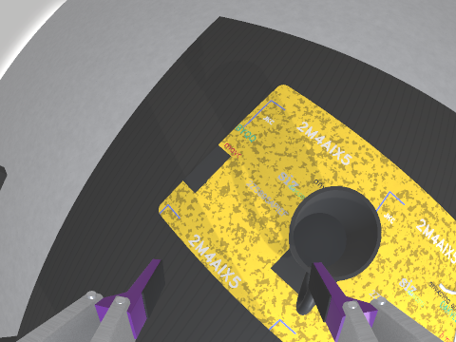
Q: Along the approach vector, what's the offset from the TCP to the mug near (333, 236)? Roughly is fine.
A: 109 mm
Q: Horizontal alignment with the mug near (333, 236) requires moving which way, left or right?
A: right
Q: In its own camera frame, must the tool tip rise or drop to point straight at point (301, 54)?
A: up
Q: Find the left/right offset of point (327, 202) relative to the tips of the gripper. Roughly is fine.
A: right 78 mm
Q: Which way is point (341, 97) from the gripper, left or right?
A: right
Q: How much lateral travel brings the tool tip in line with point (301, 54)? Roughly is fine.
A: right 94 mm
